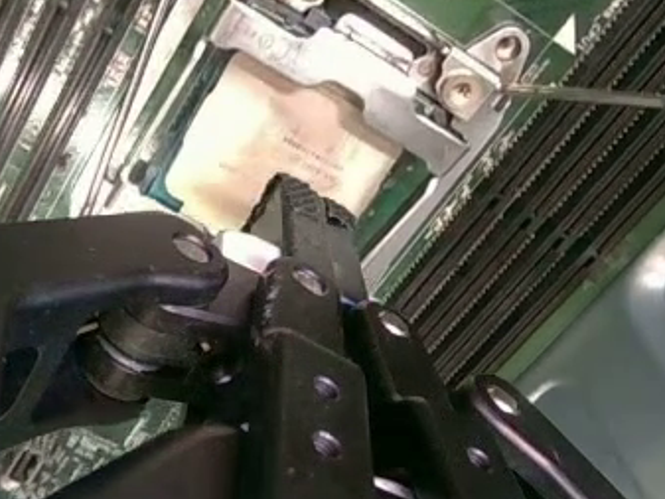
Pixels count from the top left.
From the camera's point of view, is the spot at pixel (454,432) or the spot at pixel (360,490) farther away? The spot at pixel (454,432)
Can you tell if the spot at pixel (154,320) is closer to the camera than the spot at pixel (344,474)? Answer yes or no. No
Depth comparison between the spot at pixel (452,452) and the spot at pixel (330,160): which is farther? The spot at pixel (330,160)
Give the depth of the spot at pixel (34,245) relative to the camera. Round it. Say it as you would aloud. Nine centimetres
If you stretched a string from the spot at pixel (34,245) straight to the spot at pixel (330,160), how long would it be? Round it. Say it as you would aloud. Nine centimetres
